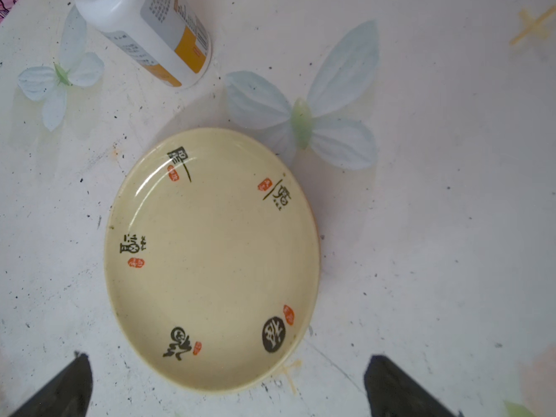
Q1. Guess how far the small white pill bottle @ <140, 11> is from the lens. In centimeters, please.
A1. 14.1 centimeters.

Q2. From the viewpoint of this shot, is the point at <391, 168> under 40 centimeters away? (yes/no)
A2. Yes.

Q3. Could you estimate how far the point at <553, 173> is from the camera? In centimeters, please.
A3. 17.0 centimeters.

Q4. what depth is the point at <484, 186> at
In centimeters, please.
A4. 17.5 centimeters.

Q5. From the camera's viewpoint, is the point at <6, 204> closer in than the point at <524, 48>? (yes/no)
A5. No.

